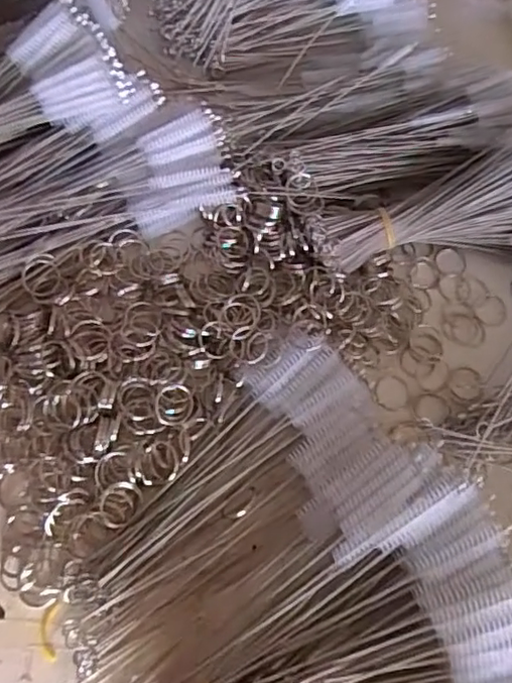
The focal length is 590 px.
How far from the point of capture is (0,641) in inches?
13.61

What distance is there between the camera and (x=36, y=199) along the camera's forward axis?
1.351ft

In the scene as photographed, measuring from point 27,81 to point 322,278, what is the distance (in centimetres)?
24.9

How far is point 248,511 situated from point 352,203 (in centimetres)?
23.1

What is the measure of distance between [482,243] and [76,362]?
30.2cm

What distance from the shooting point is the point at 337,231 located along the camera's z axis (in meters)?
0.407

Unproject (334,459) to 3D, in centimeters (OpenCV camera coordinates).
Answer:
(4.7, 6.9, 36.5)

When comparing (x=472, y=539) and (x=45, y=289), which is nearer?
(x=472, y=539)

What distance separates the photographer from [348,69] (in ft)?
1.580

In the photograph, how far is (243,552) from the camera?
35.9 cm

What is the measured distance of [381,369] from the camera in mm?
410

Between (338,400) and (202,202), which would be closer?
(338,400)

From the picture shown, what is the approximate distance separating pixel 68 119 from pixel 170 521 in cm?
27.9

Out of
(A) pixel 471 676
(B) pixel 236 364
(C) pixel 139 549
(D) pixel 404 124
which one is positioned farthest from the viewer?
(D) pixel 404 124

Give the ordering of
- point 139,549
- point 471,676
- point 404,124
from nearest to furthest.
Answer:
point 471,676, point 139,549, point 404,124

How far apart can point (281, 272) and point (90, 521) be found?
20.0 centimetres

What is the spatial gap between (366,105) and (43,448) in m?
0.351

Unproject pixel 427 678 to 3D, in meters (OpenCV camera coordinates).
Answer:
(0.086, 0.166, 0.314)

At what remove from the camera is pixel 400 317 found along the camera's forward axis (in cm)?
42.0

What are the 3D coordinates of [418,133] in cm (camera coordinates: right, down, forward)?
(12.6, -16.0, 43.6)

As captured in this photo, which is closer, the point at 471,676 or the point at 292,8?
the point at 471,676

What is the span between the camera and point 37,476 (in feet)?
1.206

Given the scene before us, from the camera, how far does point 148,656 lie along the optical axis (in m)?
0.339
